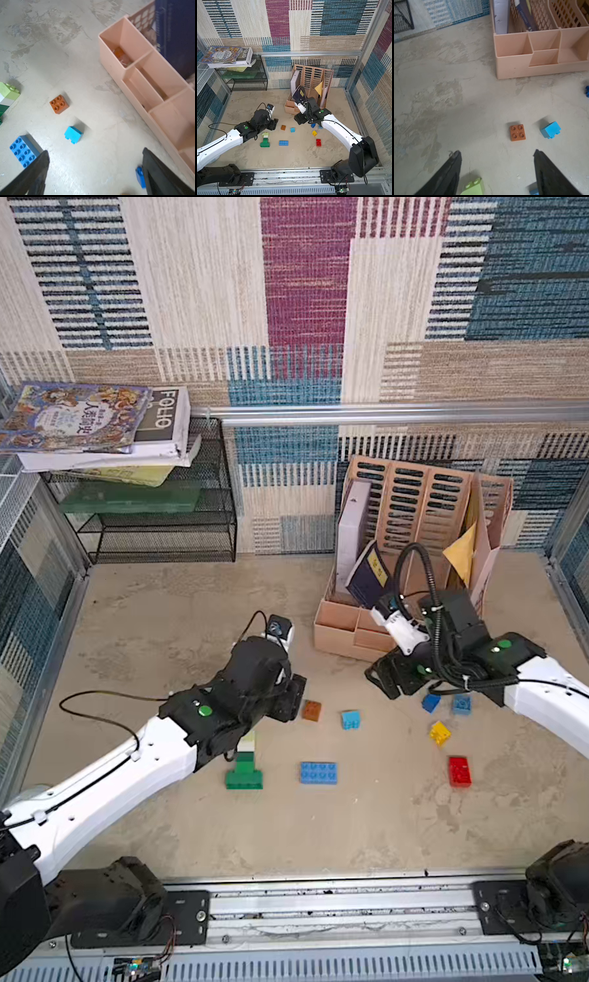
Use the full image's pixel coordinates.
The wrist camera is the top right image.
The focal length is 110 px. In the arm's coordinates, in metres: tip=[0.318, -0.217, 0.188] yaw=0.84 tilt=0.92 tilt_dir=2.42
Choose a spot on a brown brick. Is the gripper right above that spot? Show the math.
Brown brick: pixel (517, 132)
Spot straight below the gripper: (500, 153)
Gap right in the picture ≈ 0.037 m
Gap up in the picture ≈ 0.038 m
Picture right, in the arm's axes = (cos(yaw), sin(yaw)) = (cos(0.84), sin(0.84)) = (0.667, 0.745)
Picture up, in the arm's axes = (-sin(yaw), cos(yaw)) = (-0.745, 0.667)
Move = gap right × picture right + gap up × picture up = 0.037 × (0.667, 0.745) + 0.038 × (-0.745, 0.667) = (-0.004, 0.053) m
New position = tip + move = (0.318, -0.217) + (-0.004, 0.053) = (0.314, -0.164) m
Length of the move = √((-0.004)² + 0.053²) = 0.053 m
Lined up (within 0.02 m)? 0.053 ≥ 0.02, so no
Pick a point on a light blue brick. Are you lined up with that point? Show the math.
Light blue brick: pixel (550, 129)
Spot straight below the gripper: (500, 153)
Gap right in the picture ≈ 0.107 m
Gap up in the picture ≈ 0.041 m
Picture right, in the arm's axes = (cos(yaw), sin(yaw)) = (cos(0.84), sin(0.84)) = (0.667, 0.745)
Picture up, in the arm's axes = (-sin(yaw), cos(yaw)) = (-0.745, 0.667)
Move = gap right × picture right + gap up × picture up = 0.107 × (0.667, 0.745) + 0.041 × (-0.745, 0.667) = (0.041, 0.107) m
New position = tip + move = (0.318, -0.217) + (0.041, 0.107) = (0.359, -0.110) m
Length of the move = √(0.041² + 0.107²) = 0.115 m
Lined up (within 0.02 m)? 0.115 ≥ 0.02, so no
